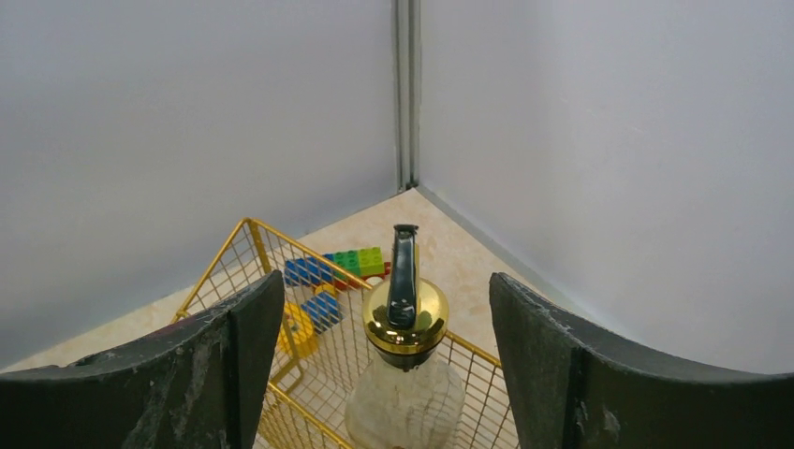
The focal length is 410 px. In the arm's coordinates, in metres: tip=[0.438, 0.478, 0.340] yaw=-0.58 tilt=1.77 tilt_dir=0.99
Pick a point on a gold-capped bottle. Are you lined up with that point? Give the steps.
Gold-capped bottle: pixel (404, 402)
Spot straight below the gripper: (387, 306)
Error right in the image: about 0.007 m
Error up in the image: about -0.006 m
Image right, in the arm's axes = (cos(yaw), sin(yaw)) = (cos(-0.58), sin(-0.58)) = (0.836, -0.548)
Image up, in the arm's axes = (-sin(yaw), cos(yaw)) = (0.548, 0.836)
Move = error right * image right + error up * image up = 0.007 * (0.836, -0.548) + (-0.006) * (0.548, 0.836) = (0.003, -0.009) m
Goal = tip + move = (0.438, 0.478) + (0.003, -0.009) = (0.441, 0.469) m
Distance to move = sqrt(0.003^2 + (-0.009)^2) = 0.009 m
Lined up (within 0.02 m)? 0.009 < 0.02, so yes
